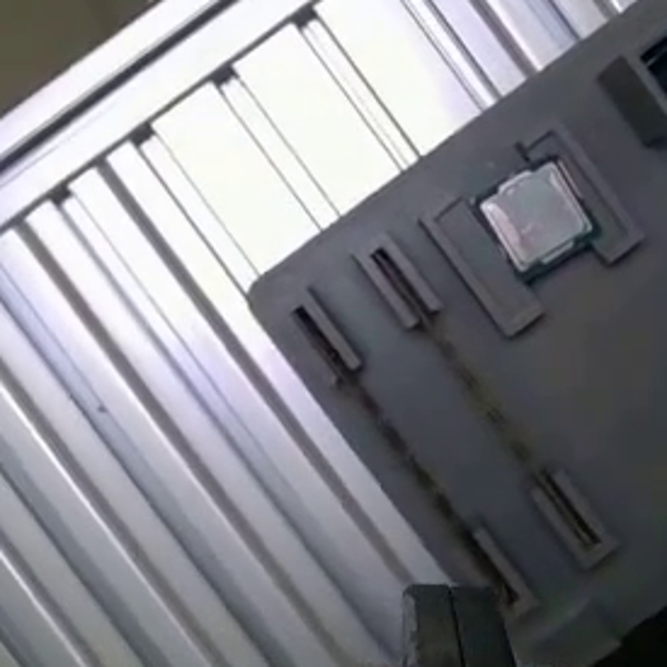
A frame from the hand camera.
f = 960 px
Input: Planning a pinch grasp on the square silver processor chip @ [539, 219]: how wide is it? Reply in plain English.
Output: The breadth of the square silver processor chip @ [539, 219] is about 3.4 cm.
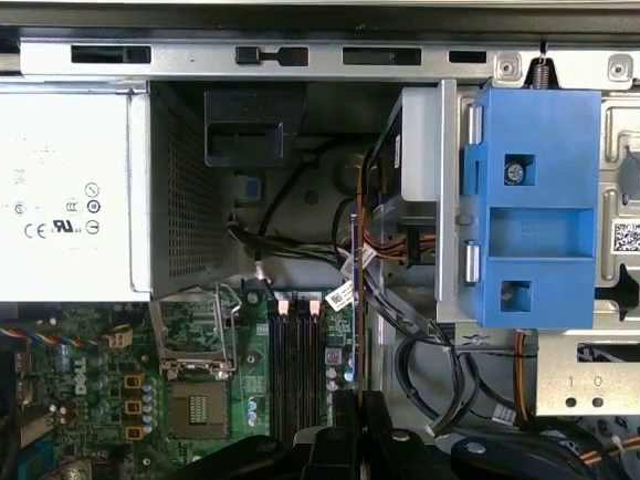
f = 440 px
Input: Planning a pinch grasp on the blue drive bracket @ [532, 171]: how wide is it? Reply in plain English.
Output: The breadth of the blue drive bracket @ [532, 171] is about 4.1 cm.
